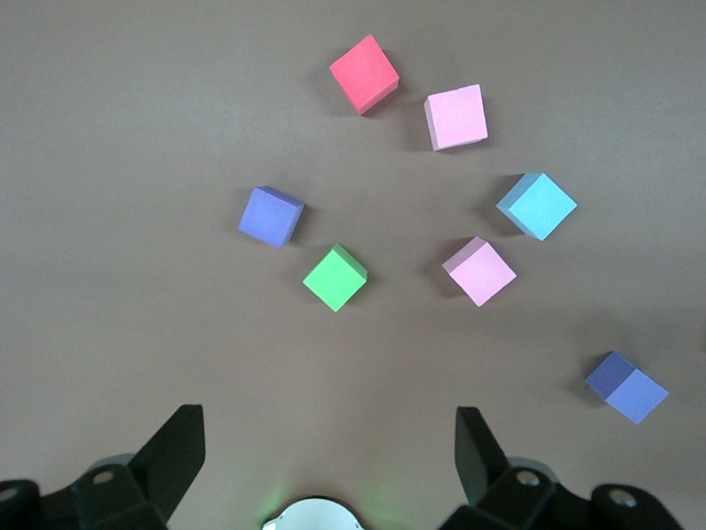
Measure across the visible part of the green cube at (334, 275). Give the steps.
Physical size ≈ 5.9 cm
Edge pixels: (320, 262), (353, 293)
Size in pixels = √((353 − 320)² + (293 − 262)²) = 45 px
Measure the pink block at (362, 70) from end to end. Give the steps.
Physical size ≈ 6.5 cm
Edge pixels: (349, 50), (381, 98)
Size in pixels = √((381 − 349)² + (98 − 50)²) = 58 px
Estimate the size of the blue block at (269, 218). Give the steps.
Physical size ≈ 6.6 cm
Edge pixels: (260, 239), (281, 192)
Size in pixels = √((281 − 260)² + (239 − 192)²) = 51 px
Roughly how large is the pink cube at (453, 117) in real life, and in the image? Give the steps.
Physical size ≈ 6.5 cm
Edge pixels: (428, 123), (483, 111)
Size in pixels = √((483 − 428)² + (123 − 111)²) = 56 px
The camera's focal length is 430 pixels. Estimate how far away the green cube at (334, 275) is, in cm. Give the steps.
Depth = focal length × physical size ÷ size in pixels = 430 × 5.9 ÷ 45 = 56.4 cm
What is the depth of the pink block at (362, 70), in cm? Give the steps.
Depth = focal length × physical size ÷ size in pixels = 430 × 6.5 ÷ 58 = 48.2 cm
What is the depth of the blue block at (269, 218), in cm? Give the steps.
Depth = focal length × physical size ÷ size in pixels = 430 × 6.6 ÷ 51 = 55.6 cm
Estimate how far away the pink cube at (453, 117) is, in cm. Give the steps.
Depth = focal length × physical size ÷ size in pixels = 430 × 6.5 ÷ 56 = 49.9 cm
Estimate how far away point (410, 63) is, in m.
0.553
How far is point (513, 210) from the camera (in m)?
0.526
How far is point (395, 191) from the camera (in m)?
0.590
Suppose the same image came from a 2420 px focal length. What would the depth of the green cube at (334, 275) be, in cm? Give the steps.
Depth = focal length × physical size ÷ size in pixels = 2420 × 5.9 ÷ 45 = 317.3 cm
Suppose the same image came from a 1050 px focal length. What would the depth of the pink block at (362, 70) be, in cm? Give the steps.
Depth = focal length × physical size ÷ size in pixels = 1050 × 6.5 ÷ 58 = 117.7 cm
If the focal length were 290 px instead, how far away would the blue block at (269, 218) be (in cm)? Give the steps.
Depth = focal length × physical size ÷ size in pixels = 290 × 6.6 ÷ 51 = 37.5 cm
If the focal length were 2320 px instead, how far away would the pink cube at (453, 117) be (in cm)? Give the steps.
Depth = focal length × physical size ÷ size in pixels = 2320 × 6.5 ÷ 56 = 269.3 cm
